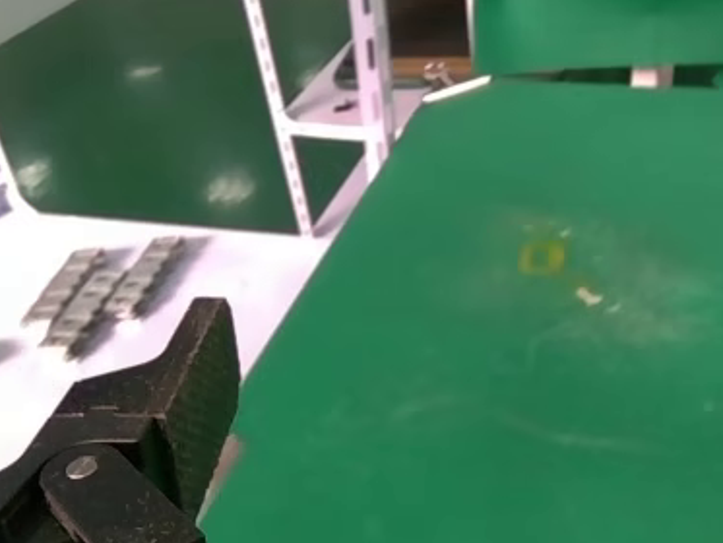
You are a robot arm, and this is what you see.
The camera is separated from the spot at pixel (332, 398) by 0.51 m.
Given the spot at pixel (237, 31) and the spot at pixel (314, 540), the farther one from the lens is the spot at pixel (237, 31).
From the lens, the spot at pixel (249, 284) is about 0.81 m away.
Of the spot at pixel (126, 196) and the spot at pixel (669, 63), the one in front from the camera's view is the spot at pixel (669, 63).
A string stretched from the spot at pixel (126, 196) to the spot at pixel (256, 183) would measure 0.36 m.
